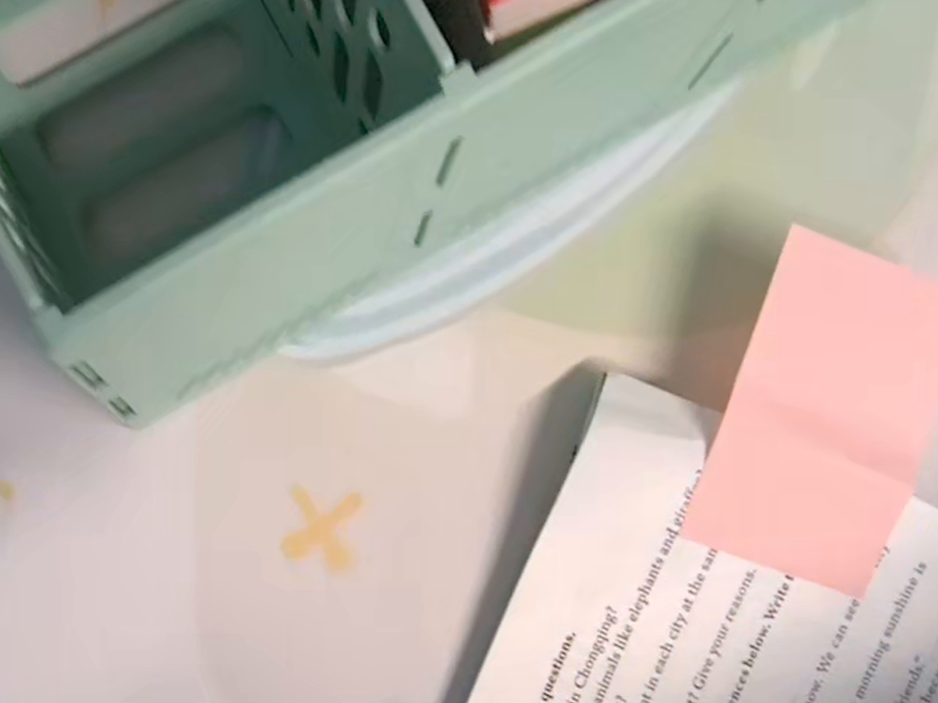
To grasp the pink sticky note seen at (854, 346), the gripper must open about 5.3 cm.
In real life, the pink sticky note seen at (854, 346) is about 8.4 cm long.
The distance from the camera to the pink sticky note seen at (854, 346) is 25.4 cm.
